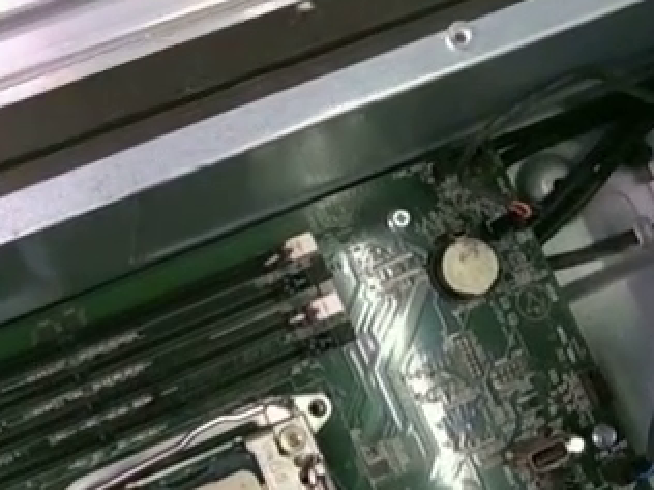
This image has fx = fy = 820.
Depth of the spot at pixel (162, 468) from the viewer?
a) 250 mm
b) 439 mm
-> a
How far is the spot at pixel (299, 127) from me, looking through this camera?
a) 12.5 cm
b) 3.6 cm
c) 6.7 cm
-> a
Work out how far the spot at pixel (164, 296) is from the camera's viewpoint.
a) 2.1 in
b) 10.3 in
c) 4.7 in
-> b
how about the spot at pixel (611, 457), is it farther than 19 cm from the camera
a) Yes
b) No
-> a
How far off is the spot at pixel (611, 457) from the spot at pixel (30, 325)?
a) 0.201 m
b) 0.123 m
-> a
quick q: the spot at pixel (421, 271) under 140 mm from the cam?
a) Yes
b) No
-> b
